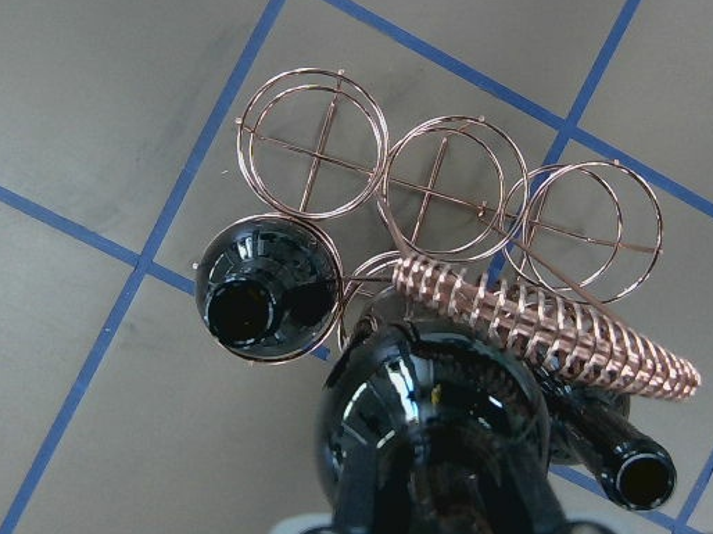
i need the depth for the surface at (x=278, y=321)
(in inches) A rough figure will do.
9 inches
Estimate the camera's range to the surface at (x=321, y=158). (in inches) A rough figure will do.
19 inches
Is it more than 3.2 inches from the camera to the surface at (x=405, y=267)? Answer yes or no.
Yes
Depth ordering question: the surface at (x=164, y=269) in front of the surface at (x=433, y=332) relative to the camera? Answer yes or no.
No
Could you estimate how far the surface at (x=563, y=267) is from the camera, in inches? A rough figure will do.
19 inches
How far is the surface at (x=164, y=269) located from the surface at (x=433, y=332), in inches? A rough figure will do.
13 inches
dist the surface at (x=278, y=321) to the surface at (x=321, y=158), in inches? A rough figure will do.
10 inches
